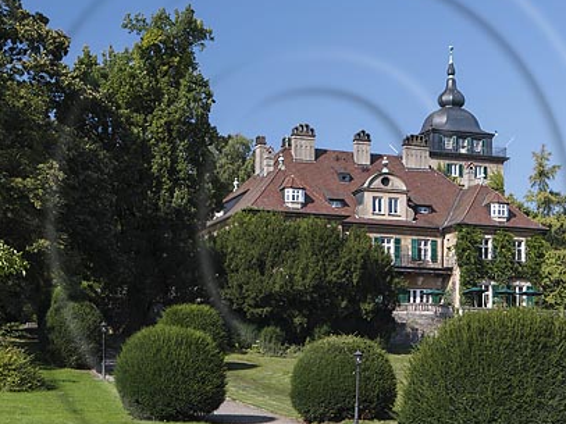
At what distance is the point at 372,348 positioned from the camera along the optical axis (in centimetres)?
3285

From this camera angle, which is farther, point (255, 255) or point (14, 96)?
point (255, 255)

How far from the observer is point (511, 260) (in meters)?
77.9

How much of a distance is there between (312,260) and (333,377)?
2841cm

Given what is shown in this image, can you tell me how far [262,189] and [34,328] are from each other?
17.7 meters

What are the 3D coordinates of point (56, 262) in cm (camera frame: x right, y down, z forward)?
(-811, 180, 4203)

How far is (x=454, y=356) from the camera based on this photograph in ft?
58.4

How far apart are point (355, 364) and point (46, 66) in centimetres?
2096

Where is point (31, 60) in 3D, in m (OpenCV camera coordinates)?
(-9.85, -5.93, 46.03)

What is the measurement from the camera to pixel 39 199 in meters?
42.2

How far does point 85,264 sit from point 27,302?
321 cm

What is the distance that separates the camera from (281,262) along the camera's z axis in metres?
60.2

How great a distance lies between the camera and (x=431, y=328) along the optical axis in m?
68.0

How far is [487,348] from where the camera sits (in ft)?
57.7

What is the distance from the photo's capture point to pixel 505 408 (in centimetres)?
1749

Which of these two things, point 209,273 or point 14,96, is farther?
point 209,273

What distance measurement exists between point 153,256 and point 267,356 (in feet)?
25.9

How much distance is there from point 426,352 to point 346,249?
44.5m

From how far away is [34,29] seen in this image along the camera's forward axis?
45.6 m

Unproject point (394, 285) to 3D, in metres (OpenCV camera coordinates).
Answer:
(6.33, 4.19, 66.24)

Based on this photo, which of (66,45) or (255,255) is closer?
(66,45)
